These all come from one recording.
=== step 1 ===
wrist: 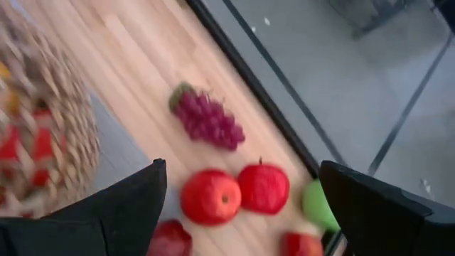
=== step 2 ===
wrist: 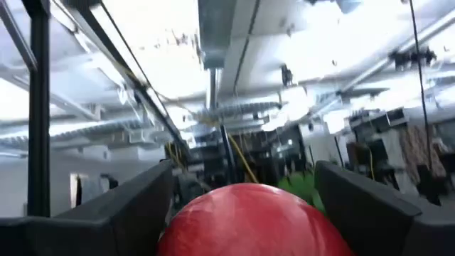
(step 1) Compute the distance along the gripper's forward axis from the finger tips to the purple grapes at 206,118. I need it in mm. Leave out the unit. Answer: 218
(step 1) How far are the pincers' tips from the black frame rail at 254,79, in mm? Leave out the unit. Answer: 354
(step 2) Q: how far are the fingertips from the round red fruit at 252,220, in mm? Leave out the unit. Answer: 38
